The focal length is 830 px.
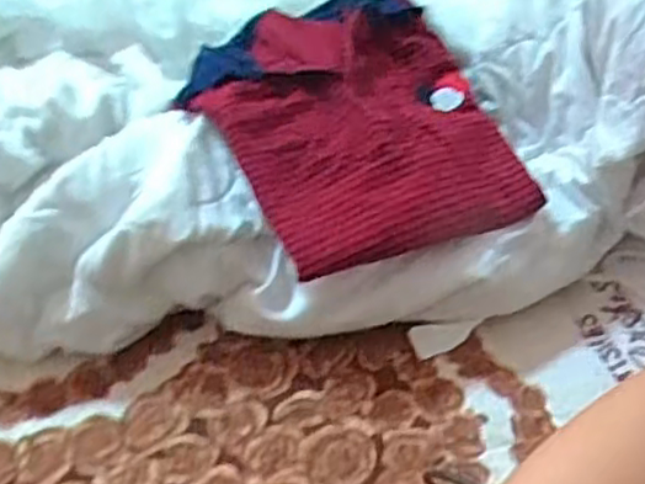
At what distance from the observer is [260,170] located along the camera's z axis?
2.013ft

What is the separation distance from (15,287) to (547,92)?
0.46m

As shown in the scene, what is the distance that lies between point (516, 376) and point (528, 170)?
0.17 meters

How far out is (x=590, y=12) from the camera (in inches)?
26.16

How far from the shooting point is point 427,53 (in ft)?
2.33

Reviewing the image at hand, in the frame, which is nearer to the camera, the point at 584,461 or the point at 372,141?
the point at 584,461

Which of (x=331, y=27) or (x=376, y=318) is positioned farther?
(x=331, y=27)

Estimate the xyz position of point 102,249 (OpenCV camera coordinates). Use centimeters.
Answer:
(-15.9, 0.5, 61.0)

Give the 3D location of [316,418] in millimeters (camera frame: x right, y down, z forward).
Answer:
(-4, 132, 622)

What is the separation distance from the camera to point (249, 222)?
0.62m

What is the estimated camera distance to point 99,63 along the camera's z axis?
79.4 cm

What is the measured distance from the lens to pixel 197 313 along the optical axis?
2.221 feet

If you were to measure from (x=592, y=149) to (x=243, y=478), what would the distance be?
1.222 feet

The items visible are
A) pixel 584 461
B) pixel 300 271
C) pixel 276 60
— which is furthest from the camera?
pixel 276 60

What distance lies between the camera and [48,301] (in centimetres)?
63.8

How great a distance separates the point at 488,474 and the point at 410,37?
0.37 m

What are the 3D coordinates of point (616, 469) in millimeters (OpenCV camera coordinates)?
(123, 96, 342)

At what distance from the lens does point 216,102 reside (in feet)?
2.04

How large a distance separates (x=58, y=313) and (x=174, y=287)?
9.0 cm

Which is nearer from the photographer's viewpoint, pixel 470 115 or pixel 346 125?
pixel 346 125

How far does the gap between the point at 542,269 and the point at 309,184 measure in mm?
210

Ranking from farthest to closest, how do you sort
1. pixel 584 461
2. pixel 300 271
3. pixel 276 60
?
pixel 276 60 → pixel 300 271 → pixel 584 461

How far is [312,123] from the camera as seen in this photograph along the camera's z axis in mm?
626
